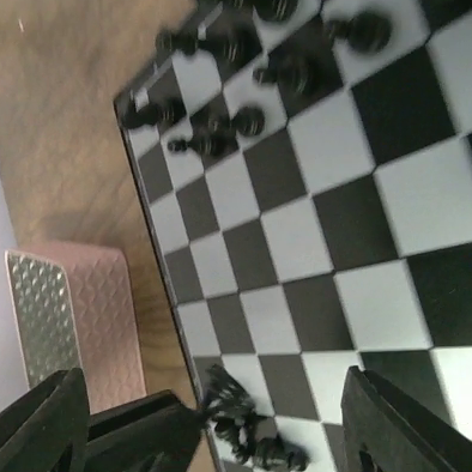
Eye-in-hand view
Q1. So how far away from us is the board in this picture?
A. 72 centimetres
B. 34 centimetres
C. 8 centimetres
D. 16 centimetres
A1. D

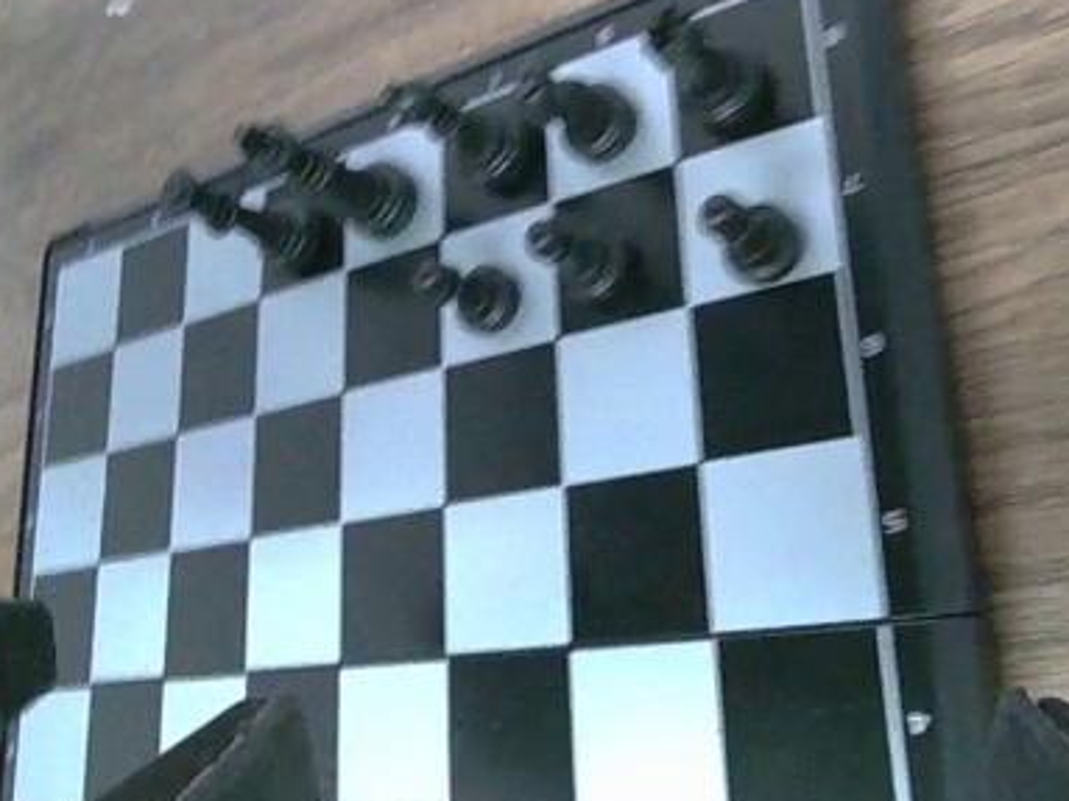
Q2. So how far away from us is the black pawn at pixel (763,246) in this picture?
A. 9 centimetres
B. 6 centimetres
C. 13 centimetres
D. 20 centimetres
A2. D

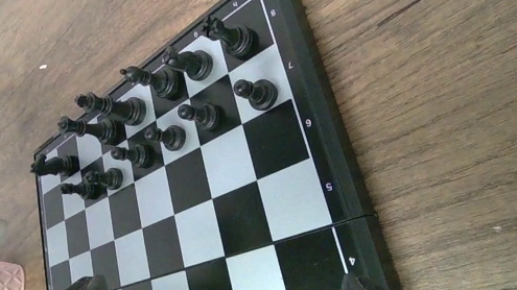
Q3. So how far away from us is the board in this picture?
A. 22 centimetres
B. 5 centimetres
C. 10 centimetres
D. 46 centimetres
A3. A

